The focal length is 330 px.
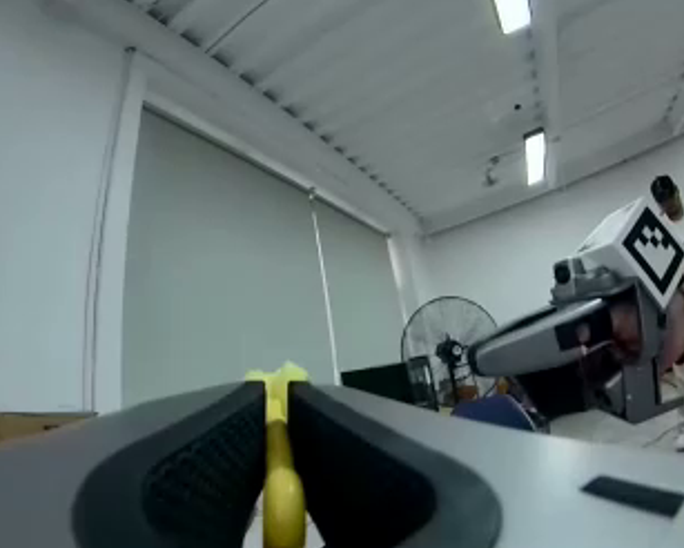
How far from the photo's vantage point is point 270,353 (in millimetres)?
2101

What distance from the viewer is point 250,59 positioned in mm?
1880

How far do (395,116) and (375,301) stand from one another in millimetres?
1933

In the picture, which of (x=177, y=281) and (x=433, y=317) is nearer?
(x=177, y=281)

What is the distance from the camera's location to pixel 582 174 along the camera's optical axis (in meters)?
4.326

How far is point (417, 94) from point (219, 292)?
7.276 feet

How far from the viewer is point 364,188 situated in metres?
3.599

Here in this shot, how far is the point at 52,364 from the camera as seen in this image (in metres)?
0.810

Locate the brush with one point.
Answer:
(279, 475)

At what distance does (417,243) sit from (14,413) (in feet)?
16.458

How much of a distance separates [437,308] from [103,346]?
2.296 meters

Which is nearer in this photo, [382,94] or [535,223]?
[382,94]

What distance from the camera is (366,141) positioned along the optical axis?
3106 millimetres

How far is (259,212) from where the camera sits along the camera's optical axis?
2.359 meters

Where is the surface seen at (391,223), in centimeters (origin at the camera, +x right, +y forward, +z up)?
(63.8, 434.1, 63.5)

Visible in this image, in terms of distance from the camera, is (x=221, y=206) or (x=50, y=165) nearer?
(x=50, y=165)

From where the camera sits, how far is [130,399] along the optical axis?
48.56 inches

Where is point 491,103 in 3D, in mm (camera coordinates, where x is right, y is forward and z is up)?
(1444, 2845, 1520)
